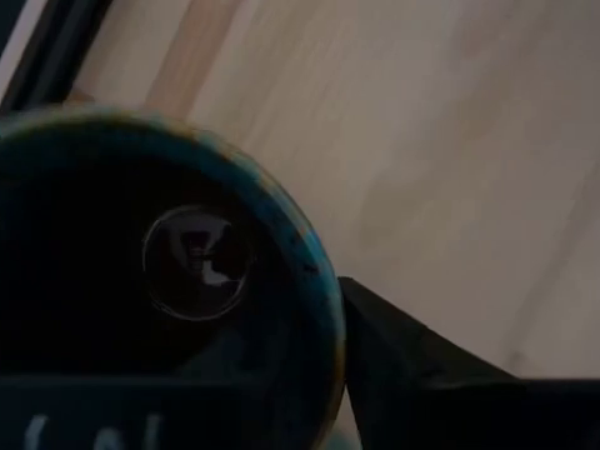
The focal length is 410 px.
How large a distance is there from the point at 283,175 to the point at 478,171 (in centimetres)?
9.4

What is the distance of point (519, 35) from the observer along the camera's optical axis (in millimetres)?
193

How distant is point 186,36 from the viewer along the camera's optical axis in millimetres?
192

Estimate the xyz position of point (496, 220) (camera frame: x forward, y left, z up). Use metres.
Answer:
(0.201, -0.096, 0.002)

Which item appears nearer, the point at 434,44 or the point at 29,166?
the point at 29,166

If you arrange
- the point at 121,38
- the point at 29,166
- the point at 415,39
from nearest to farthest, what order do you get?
the point at 29,166 → the point at 415,39 → the point at 121,38

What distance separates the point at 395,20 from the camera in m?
0.188

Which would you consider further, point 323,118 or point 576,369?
point 576,369

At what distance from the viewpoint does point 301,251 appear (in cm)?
8.4

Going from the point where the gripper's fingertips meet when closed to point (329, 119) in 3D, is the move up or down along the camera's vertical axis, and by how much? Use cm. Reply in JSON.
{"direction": "up", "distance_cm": 6.9}

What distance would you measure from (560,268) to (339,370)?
23.0 cm

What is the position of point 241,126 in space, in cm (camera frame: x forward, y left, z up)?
(18.8, 2.7, 4.6)

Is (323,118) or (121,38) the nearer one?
(323,118)

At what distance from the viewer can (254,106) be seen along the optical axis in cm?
18.7

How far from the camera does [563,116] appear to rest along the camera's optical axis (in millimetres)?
199

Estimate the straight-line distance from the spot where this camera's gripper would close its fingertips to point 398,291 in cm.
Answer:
10.1

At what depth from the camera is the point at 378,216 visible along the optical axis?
196 millimetres

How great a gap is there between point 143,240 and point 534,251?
0.187 meters

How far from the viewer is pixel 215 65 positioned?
18.8cm

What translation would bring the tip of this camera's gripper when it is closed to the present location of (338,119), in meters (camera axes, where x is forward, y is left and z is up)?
(0.081, -0.012, 0.069)

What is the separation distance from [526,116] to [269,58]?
126mm

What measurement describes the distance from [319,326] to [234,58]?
145 mm

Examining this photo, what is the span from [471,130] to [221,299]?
0.141 metres

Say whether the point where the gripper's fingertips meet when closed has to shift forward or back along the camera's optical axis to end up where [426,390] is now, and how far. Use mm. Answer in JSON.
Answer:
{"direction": "back", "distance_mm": 54}

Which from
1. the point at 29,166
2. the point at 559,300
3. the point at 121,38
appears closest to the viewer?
the point at 29,166

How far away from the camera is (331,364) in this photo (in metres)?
0.084

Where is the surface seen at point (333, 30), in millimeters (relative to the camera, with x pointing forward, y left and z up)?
(187, -15, 89)
